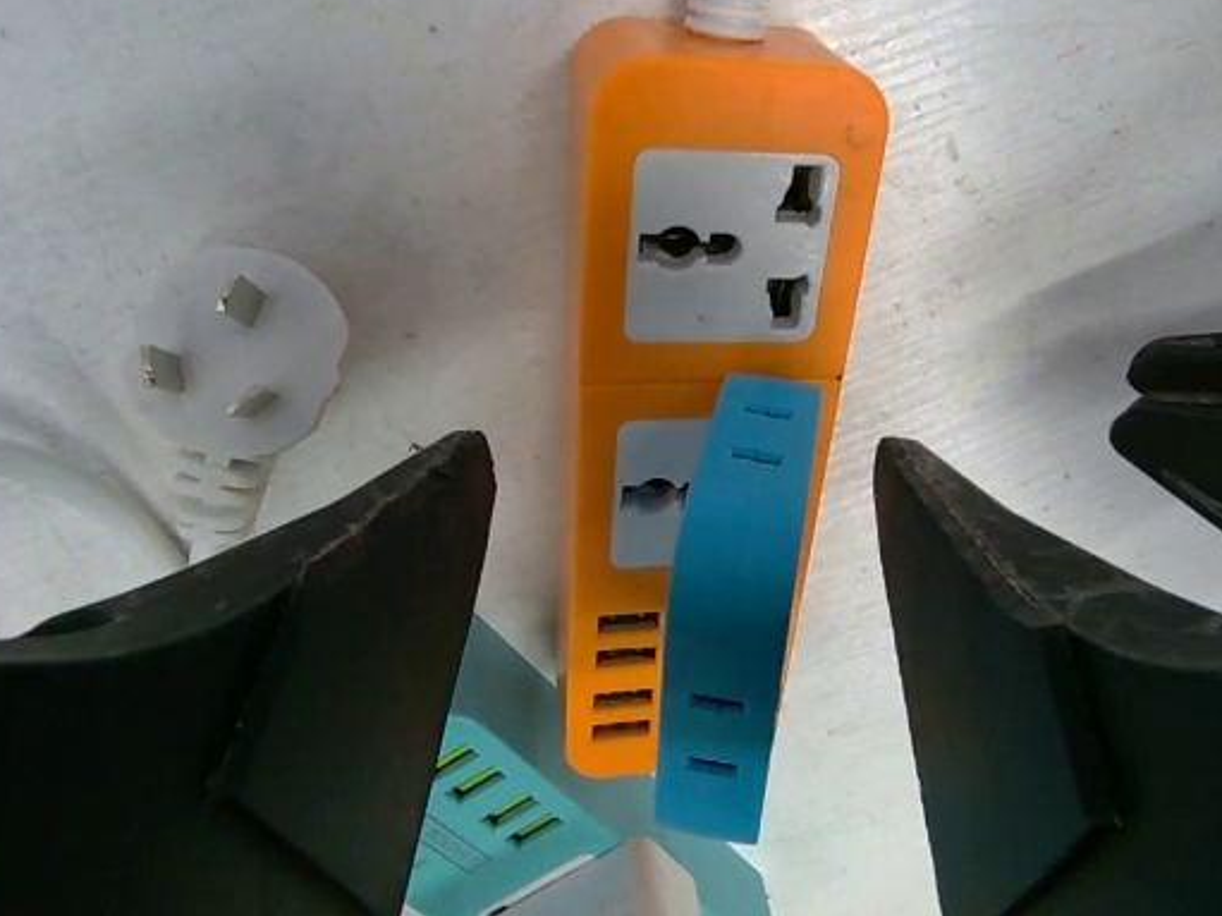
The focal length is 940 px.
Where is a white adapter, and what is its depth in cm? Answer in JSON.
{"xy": [240, 331], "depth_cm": 15.3}
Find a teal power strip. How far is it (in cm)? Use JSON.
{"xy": [505, 833], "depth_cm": 21.3}
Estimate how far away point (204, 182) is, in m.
0.16
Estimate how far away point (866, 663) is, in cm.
25.6
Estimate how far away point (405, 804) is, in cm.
11.2
